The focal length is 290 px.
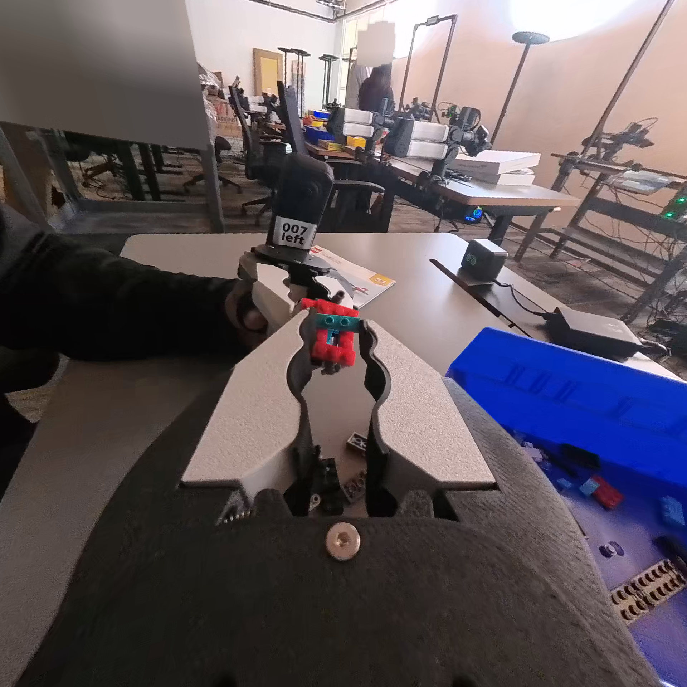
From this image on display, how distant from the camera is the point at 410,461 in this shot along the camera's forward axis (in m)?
0.068

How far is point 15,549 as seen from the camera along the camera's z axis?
7.35 inches

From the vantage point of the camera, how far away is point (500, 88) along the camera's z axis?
3764mm

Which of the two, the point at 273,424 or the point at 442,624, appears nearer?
the point at 442,624

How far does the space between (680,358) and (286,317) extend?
2.973m

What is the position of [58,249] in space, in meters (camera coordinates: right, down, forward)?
(-0.300, -0.099, 0.304)

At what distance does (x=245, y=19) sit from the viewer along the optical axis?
482.4 centimetres

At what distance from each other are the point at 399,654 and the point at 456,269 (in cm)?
64.7

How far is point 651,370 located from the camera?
0.417 m

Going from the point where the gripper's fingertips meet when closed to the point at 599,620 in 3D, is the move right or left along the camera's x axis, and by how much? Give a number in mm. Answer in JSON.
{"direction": "right", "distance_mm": 42}

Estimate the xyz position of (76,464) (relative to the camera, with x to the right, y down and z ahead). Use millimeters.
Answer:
(-213, 97, 230)

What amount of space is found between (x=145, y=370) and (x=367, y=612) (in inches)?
13.51

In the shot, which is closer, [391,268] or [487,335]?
[487,335]

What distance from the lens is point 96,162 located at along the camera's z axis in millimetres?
3072

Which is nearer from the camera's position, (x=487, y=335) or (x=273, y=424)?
(x=273, y=424)

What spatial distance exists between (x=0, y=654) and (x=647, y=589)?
40.1cm

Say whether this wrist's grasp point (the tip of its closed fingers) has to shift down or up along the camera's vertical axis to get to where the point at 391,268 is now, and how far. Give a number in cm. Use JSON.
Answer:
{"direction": "up", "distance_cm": 13.3}

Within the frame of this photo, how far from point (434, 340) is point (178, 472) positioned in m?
0.387

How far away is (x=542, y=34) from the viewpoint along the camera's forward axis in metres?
3.030

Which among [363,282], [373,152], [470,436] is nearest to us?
[470,436]

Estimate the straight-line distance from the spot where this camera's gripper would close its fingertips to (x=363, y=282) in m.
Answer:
0.371

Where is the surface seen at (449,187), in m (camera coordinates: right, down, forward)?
(0.449, -0.659, 1.219)

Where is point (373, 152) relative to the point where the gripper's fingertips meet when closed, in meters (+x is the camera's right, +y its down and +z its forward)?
(0.173, -1.085, 1.505)

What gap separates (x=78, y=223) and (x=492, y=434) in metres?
2.524

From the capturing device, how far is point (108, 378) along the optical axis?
0.971ft

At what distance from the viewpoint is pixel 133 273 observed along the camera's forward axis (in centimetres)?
31.3

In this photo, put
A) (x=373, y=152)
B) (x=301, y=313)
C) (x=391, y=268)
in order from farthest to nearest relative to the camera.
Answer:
(x=373, y=152)
(x=391, y=268)
(x=301, y=313)
